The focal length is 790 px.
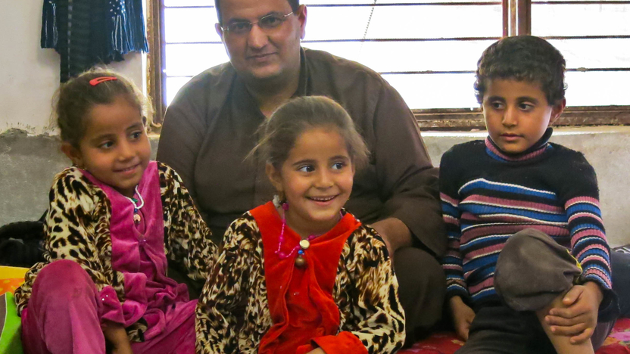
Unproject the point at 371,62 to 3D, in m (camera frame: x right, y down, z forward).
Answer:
(0.25, -0.51, 3.57)

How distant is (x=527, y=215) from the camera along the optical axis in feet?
6.54

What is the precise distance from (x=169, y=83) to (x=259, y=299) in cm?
183

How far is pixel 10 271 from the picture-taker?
2.31 metres

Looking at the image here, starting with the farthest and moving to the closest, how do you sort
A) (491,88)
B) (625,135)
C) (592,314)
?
(625,135)
(491,88)
(592,314)

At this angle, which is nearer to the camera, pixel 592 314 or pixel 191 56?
pixel 592 314

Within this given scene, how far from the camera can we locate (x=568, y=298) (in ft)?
5.60

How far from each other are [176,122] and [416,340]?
0.99 meters

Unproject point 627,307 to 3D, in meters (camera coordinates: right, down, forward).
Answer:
(0.80, 0.33, 2.01)

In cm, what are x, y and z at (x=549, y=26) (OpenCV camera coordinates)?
(102, -66, 350)

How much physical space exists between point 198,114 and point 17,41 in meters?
1.06

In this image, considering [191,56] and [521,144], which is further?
[191,56]

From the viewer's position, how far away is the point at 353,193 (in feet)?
7.91

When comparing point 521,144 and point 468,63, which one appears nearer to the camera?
point 521,144

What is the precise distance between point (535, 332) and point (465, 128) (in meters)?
1.62

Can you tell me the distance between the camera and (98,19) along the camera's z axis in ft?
9.77

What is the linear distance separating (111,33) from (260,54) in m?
0.94

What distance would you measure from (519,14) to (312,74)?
1.37 metres

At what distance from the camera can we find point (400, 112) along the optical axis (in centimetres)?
246

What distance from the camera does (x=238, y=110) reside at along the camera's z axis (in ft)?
8.08

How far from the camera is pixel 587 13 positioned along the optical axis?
3.52 m

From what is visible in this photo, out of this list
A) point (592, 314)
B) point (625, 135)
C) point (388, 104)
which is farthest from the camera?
point (625, 135)

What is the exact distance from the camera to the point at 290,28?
2.27 meters
